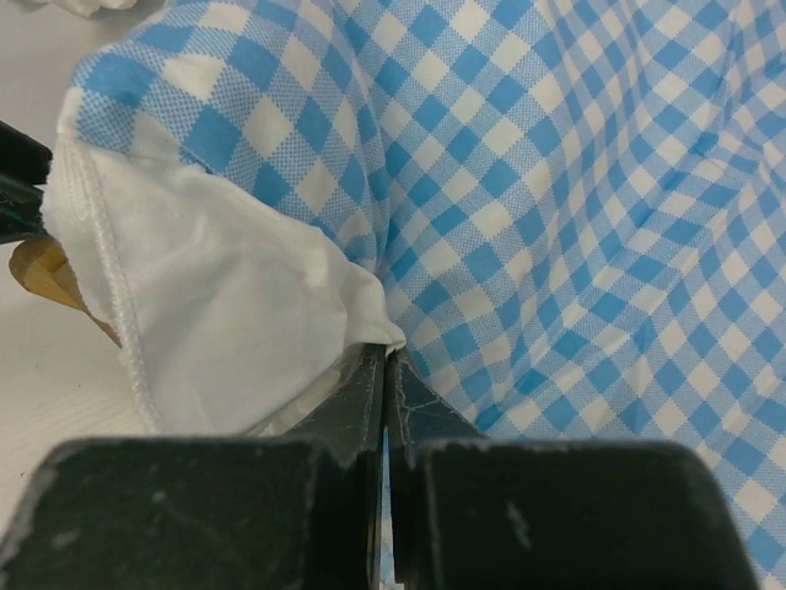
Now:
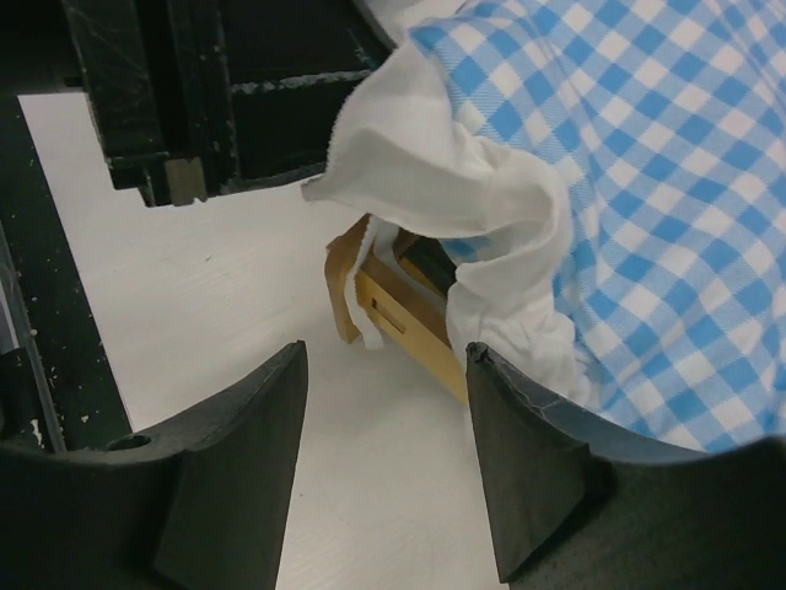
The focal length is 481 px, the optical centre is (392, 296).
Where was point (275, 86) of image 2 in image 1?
moved
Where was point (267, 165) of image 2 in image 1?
moved
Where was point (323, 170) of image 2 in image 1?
moved
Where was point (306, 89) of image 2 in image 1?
moved
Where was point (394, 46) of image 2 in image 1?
moved
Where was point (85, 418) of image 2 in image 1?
out of view
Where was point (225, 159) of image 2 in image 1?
moved
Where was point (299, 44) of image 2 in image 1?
out of view
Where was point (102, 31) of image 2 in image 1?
moved
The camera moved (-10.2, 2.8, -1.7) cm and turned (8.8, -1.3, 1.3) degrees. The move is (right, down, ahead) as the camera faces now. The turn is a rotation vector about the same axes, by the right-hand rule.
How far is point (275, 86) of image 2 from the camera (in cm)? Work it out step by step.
In image 1: it moved, so can't triangulate
Depth ≈ 11.8 cm
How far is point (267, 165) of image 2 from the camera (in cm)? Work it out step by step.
In image 1: it moved, so can't triangulate
Depth ≈ 12.5 cm
